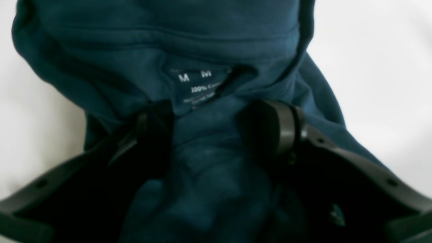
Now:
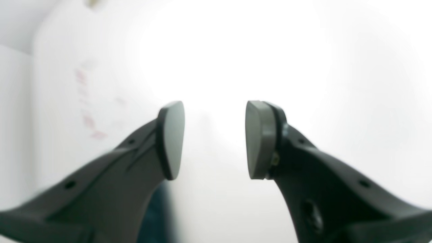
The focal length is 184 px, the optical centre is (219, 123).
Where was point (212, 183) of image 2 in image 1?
out of view
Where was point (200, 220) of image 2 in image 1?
out of view
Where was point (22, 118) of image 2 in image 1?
out of view
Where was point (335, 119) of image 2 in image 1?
out of view
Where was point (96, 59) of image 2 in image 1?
out of view
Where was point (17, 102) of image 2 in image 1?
out of view
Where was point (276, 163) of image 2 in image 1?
on the gripper
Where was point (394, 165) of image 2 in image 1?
out of view
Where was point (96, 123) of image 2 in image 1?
out of view
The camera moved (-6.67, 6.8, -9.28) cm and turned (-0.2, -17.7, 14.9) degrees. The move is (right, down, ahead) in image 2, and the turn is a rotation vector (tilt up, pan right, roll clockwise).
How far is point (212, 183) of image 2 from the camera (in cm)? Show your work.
Match in image 1: out of view, so can't triangulate
Estimated depth ≈ 20.4 cm
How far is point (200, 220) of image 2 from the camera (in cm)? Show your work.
Match in image 1: out of view, so can't triangulate
Estimated depth ≈ 20.2 cm
